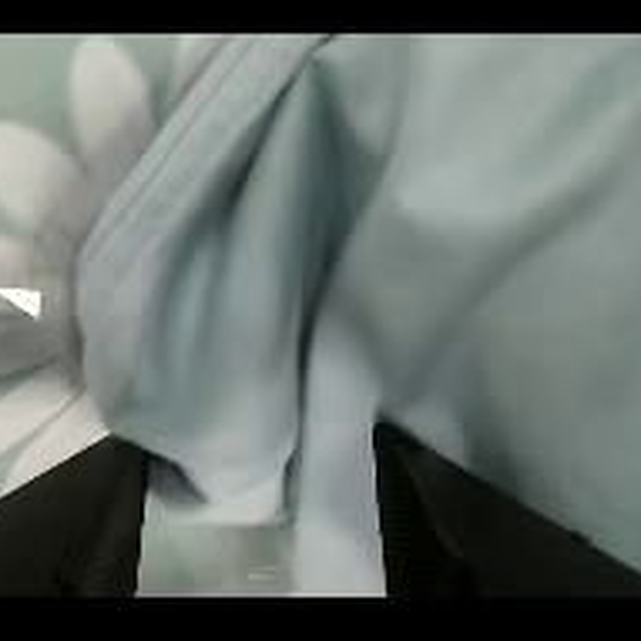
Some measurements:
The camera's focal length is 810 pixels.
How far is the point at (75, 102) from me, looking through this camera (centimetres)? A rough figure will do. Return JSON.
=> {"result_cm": 13}
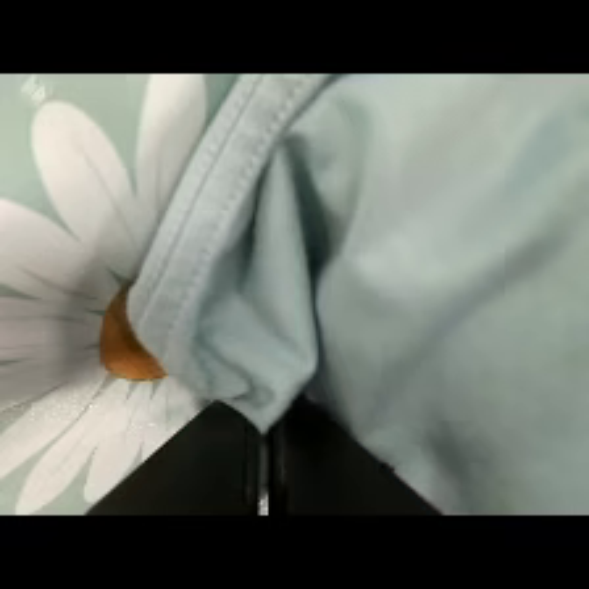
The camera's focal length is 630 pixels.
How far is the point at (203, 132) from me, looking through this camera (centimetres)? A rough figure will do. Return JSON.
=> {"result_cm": 12}
